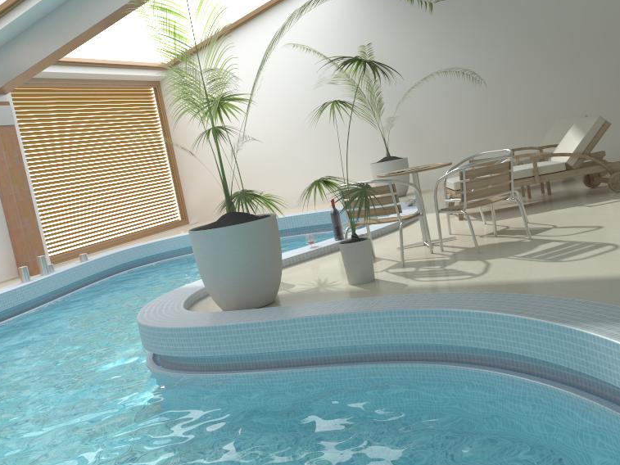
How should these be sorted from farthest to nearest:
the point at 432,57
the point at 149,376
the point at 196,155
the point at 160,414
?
1. the point at 196,155
2. the point at 432,57
3. the point at 149,376
4. the point at 160,414

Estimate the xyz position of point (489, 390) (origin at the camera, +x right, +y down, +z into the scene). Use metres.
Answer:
(0.89, 0.78, 3.55)

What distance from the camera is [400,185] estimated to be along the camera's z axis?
12308 millimetres

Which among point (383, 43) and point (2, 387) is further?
point (383, 43)

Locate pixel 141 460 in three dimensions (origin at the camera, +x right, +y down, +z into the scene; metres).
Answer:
(-0.82, 1.10, 3.53)

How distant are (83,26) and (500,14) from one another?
6.80 metres

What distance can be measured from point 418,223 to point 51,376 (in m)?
4.47

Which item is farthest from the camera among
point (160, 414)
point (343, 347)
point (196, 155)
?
point (196, 155)

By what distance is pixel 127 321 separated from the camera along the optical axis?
719 centimetres

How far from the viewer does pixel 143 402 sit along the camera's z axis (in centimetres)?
445

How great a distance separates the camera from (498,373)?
3.76 m

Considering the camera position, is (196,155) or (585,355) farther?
(196,155)

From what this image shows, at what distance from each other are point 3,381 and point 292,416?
9.90 ft

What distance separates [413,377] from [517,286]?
1.02m

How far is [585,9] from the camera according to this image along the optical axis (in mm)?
11718

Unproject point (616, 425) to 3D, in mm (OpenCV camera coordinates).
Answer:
(1249, 786, 2918)

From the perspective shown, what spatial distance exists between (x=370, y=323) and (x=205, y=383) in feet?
3.76

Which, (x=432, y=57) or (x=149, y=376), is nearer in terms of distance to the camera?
(x=149, y=376)

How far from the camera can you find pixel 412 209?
9.36 m

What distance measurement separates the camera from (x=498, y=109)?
12531 millimetres

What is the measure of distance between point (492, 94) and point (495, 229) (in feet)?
21.8

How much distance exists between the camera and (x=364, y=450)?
3144 millimetres

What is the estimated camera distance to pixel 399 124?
13.3 meters
